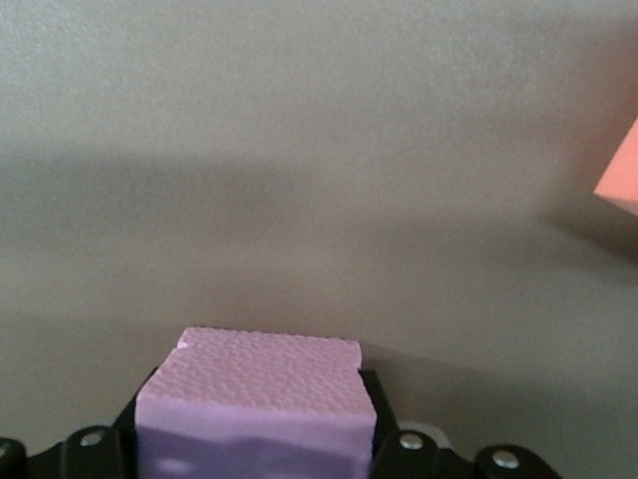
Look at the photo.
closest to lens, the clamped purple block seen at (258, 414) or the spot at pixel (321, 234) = The clamped purple block seen at (258, 414).
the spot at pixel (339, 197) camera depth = 6.3 inches.
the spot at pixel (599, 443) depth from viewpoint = 7.0 inches.
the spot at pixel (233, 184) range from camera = 6.3 inches.
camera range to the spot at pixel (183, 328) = 6.7 inches.
